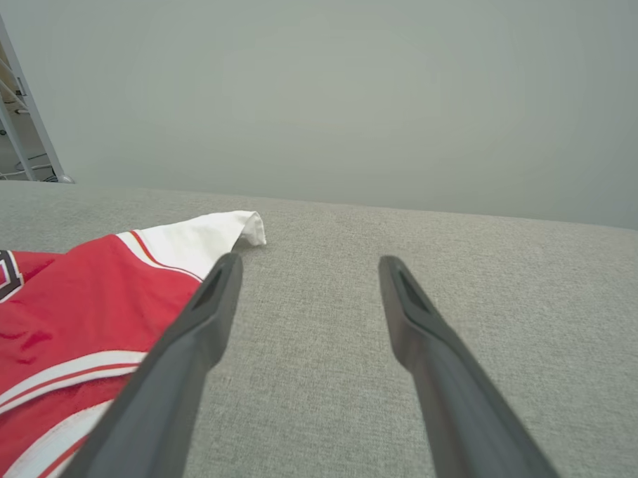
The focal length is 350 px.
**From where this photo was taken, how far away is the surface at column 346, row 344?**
It's about 0.232 meters away.

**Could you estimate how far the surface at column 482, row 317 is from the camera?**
0.258 meters, roughly.

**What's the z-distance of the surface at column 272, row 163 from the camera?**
Its depth is about 0.628 meters.

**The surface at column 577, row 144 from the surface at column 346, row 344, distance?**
Close to 0.511 meters.

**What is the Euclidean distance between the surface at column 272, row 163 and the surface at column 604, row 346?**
The distance is about 0.523 meters.

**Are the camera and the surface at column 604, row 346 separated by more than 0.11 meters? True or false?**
True.

